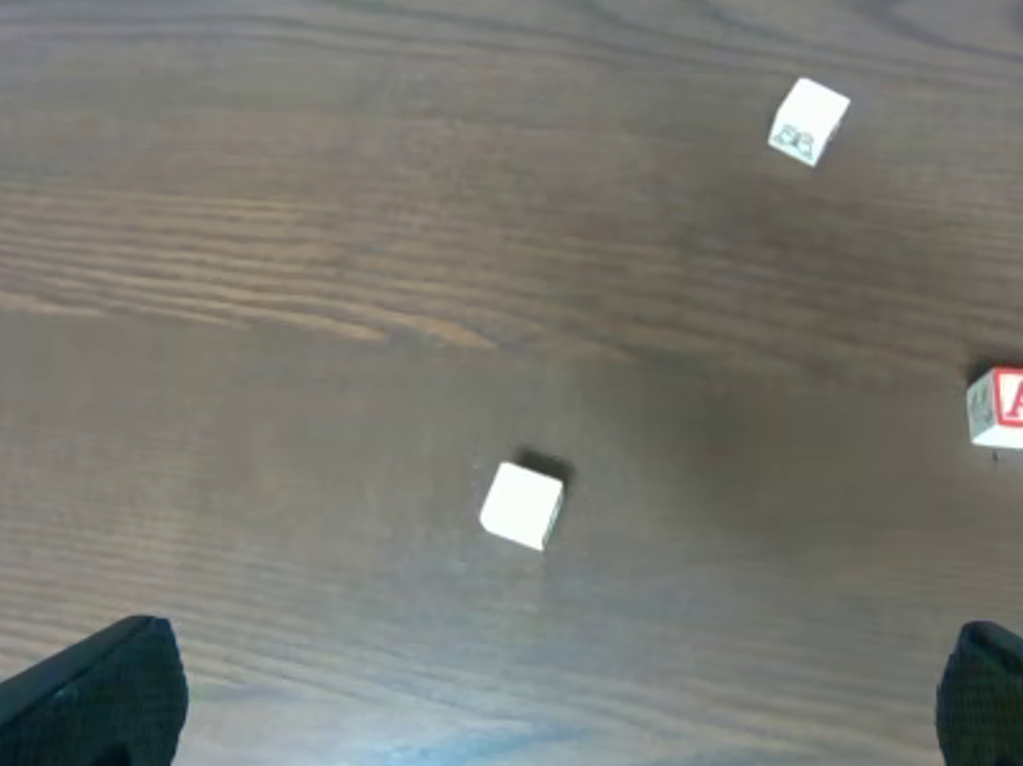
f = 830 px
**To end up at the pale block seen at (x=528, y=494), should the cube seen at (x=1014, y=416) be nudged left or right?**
Left

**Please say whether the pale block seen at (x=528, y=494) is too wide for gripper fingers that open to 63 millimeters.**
Nope

